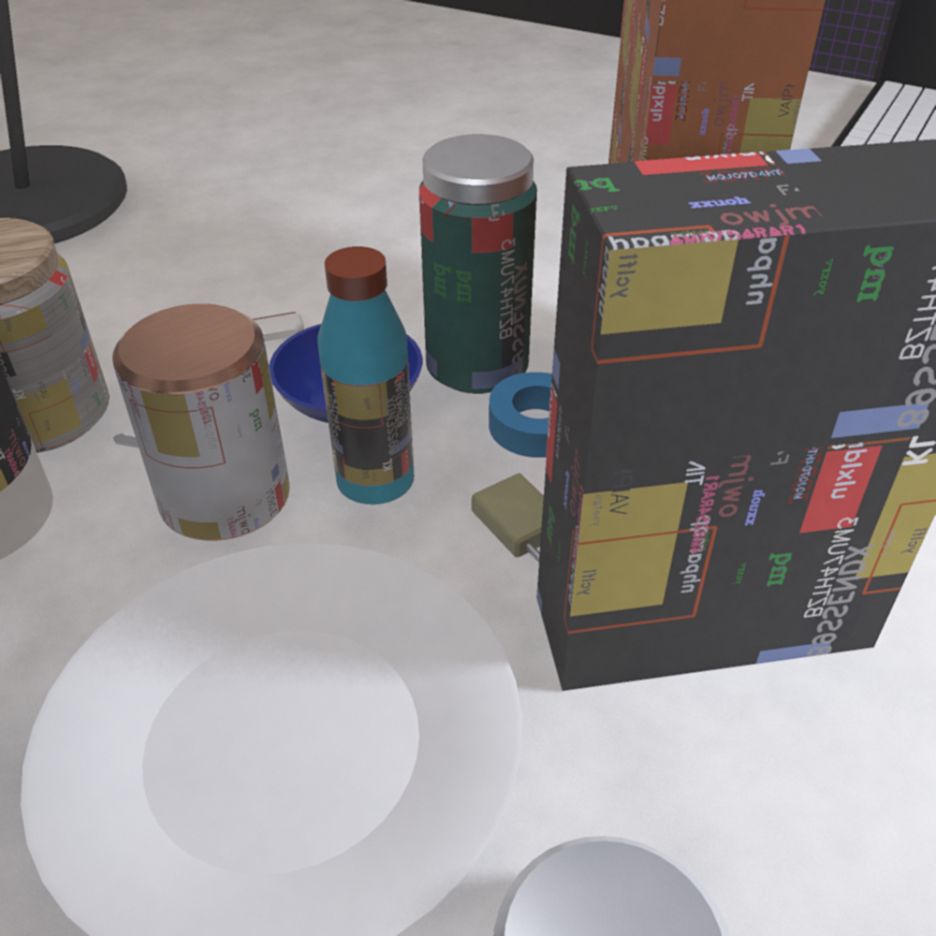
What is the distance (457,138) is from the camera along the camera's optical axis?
55.9cm

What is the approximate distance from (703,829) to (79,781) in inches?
10.40

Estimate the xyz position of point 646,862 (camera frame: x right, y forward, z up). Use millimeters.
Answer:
(66, 357, -147)

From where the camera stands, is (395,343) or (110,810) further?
(395,343)

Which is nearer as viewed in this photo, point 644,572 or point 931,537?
point 644,572

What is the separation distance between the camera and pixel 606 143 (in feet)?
2.954

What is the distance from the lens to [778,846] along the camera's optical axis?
1.304 feet

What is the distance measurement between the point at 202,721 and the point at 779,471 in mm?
275

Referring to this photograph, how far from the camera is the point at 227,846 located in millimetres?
394

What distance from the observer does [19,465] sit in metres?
0.506

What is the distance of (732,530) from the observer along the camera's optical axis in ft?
1.291

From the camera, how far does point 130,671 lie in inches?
17.69

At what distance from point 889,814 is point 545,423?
27.2cm

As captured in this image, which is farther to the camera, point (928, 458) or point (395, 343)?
point (395, 343)

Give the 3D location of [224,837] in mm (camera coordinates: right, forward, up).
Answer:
(-101, 397, -153)

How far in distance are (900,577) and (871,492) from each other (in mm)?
67

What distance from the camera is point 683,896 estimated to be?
34.8 centimetres
